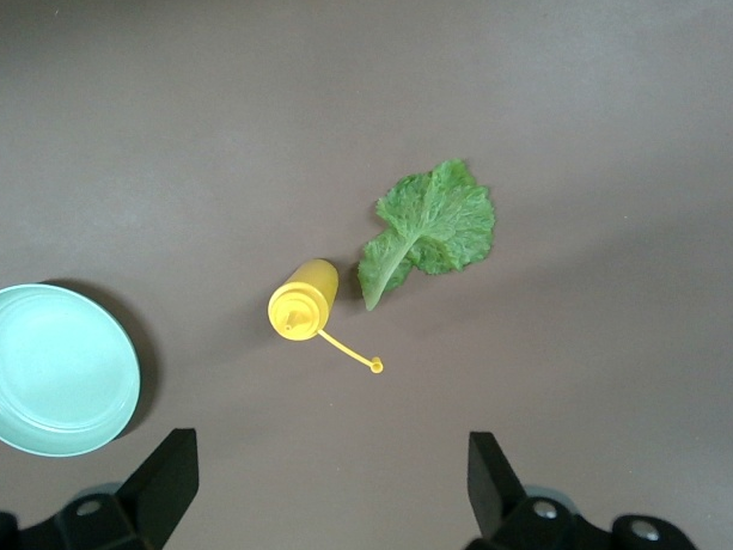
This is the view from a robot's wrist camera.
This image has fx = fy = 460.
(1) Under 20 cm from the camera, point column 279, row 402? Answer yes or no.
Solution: no
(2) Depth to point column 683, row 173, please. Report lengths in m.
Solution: Point column 683, row 173 sits 0.478 m from the camera.
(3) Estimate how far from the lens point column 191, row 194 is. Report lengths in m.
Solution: In camera coordinates, point column 191, row 194 has a depth of 0.483 m.
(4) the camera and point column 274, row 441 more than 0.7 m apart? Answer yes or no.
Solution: no
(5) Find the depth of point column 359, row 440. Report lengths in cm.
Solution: The depth of point column 359, row 440 is 53.7 cm.
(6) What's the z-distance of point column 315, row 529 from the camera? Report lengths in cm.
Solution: Seen from the camera, point column 315, row 529 lies at a depth of 56.1 cm.
